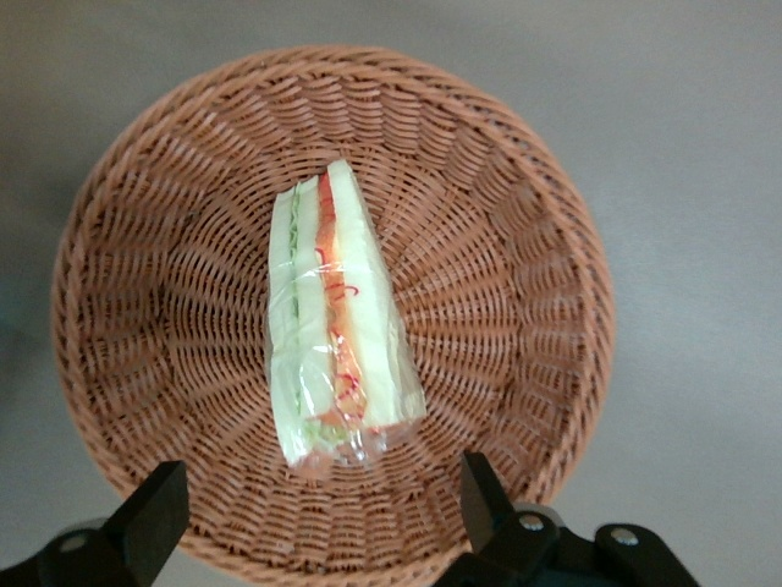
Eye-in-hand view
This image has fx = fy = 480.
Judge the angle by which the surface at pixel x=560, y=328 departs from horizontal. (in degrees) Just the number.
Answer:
66
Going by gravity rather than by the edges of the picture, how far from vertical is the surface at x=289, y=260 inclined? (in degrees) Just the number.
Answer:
39
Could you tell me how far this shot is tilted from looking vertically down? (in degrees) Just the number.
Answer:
8
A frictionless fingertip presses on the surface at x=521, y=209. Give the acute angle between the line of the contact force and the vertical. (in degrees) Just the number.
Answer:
67
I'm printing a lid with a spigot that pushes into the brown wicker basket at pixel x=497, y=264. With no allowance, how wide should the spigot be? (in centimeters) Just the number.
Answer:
27.2
